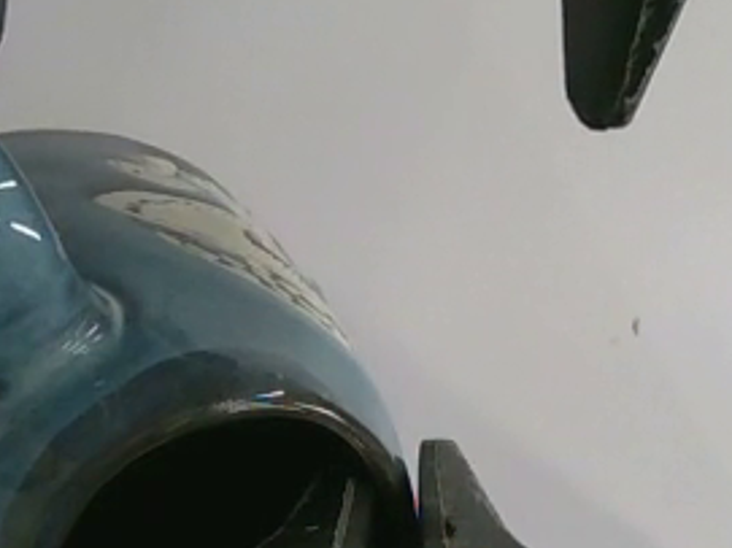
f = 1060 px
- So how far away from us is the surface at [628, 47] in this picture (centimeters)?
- About 12.7 cm from the camera.
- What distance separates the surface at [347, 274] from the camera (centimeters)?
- Maybe 64.4 cm.
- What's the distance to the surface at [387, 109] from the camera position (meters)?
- Roughly 0.624 m.
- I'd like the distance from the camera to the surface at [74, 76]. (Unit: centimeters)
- 57.8 cm from the camera.
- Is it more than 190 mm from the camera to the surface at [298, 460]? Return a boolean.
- false
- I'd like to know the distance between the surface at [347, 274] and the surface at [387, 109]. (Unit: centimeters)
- 10.1 cm
